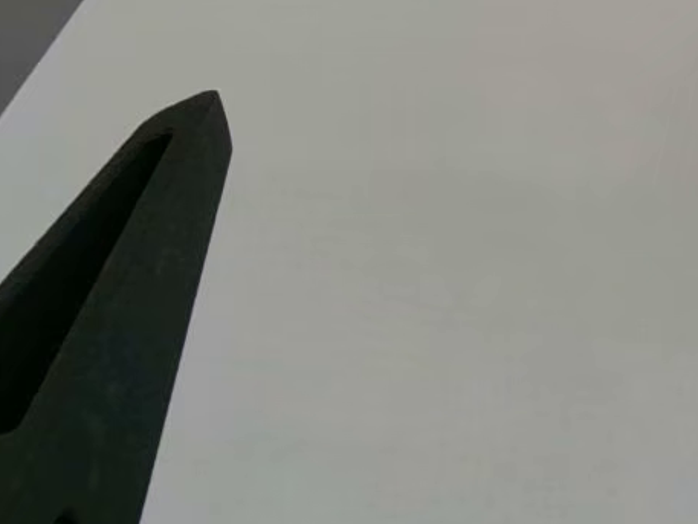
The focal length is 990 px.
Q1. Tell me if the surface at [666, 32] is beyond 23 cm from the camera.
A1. yep

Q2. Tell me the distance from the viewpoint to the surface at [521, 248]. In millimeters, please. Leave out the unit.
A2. 372

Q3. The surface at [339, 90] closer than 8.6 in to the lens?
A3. nope

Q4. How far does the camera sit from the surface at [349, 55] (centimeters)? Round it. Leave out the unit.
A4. 46

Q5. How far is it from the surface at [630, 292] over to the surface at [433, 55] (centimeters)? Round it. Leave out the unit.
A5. 16

